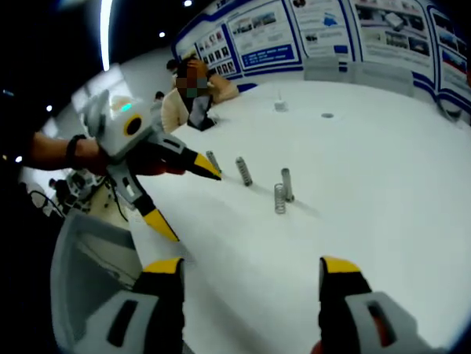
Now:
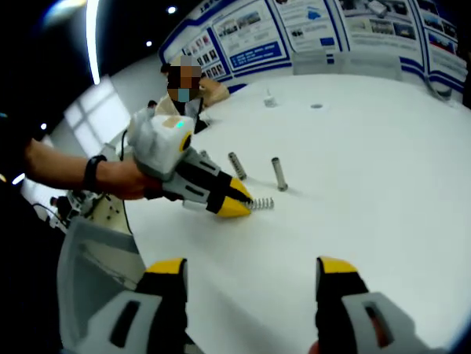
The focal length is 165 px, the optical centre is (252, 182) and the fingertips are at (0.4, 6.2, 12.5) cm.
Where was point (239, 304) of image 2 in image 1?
[235, 308]
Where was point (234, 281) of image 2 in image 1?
[232, 282]
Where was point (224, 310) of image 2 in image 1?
[221, 312]
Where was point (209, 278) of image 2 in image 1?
[206, 279]
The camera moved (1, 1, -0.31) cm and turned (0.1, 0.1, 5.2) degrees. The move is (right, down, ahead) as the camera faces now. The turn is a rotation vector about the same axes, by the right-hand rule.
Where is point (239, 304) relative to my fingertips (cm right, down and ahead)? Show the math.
In image 1: (235, 308)
Lens distortion: too large to triangulate
Estimated depth ≈ 15.2 cm
Right of the camera ≈ -1.5 cm
Down from the camera ≈ 14.1 cm
Offset = (right, down, depth) - fingertips = (-1.5, 14.1, 15.2) - (0.4, 6.2, 12.5) = (-1.9, 7.9, 2.7) cm
Between the fingers? no
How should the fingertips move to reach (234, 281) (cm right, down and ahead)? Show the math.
In image 1: (232, 282)
Lens distortion: too large to triangulate
Estimated depth ≈ 17.7 cm
Right of the camera ≈ -2.2 cm
Down from the camera ≈ 12.2 cm
Offset = (right, down, depth) - fingertips = (-2.2, 12.2, 17.7) - (0.4, 6.2, 12.5) = (-2.6, 6.0, 5.2) cm
Between the fingers? no
